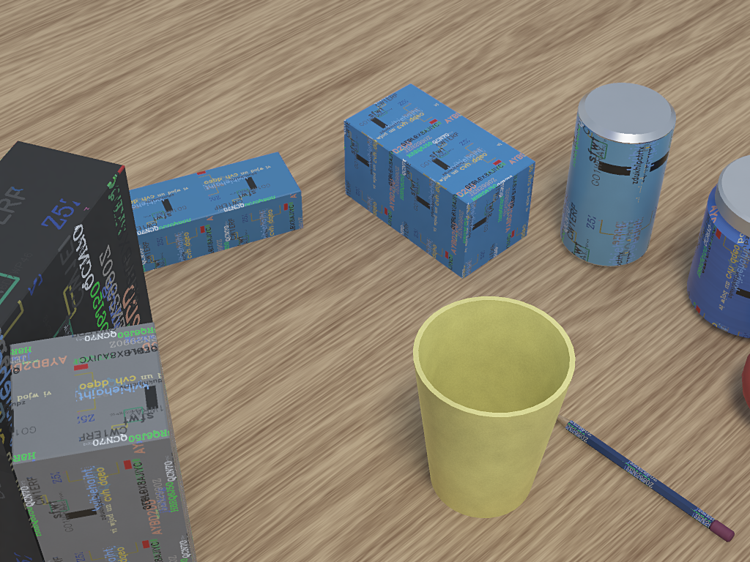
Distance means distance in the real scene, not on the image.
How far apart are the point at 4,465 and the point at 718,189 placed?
0.48m

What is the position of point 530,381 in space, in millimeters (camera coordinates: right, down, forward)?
(93, 60, 746)

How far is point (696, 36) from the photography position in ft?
3.67

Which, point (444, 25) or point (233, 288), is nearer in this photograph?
point (233, 288)

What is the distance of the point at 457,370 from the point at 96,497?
26.5 cm

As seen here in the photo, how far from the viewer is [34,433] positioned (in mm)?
539

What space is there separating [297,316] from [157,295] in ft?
0.34

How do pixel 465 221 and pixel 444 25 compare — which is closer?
pixel 465 221

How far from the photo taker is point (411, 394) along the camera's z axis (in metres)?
0.82

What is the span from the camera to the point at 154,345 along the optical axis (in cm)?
57.6

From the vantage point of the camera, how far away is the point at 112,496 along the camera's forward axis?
0.56m

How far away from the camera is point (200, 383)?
0.83 m

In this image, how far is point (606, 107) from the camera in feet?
2.76

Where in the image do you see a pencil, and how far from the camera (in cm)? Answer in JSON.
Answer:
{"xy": [648, 479], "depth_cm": 76.3}

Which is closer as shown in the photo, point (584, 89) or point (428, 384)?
point (428, 384)

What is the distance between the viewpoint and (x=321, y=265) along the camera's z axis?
906 mm

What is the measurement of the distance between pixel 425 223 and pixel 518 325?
18.6 cm

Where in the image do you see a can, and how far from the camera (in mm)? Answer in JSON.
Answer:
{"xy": [616, 173], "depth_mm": 840}

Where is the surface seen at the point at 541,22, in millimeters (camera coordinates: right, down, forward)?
(152, -236, 1133)
